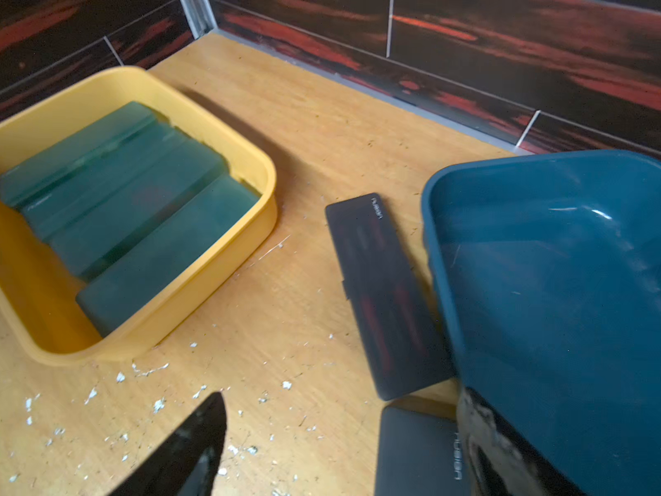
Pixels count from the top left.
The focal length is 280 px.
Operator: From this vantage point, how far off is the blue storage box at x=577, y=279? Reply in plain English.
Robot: 0.285 meters or so.
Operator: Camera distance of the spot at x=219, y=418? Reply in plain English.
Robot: I'd say 0.092 meters.
